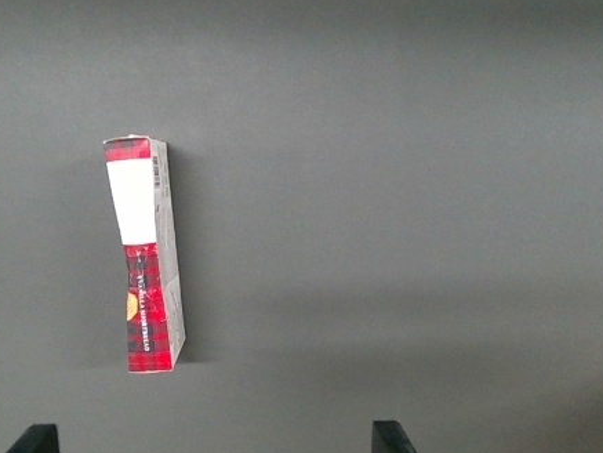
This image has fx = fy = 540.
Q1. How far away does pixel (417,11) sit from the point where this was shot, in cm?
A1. 51.7 cm

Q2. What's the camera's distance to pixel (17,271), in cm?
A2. 51.3 cm

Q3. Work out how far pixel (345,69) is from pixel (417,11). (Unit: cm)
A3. 8.3 cm

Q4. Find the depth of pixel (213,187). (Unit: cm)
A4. 52.1 cm

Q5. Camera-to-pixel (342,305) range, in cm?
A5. 55.0 cm

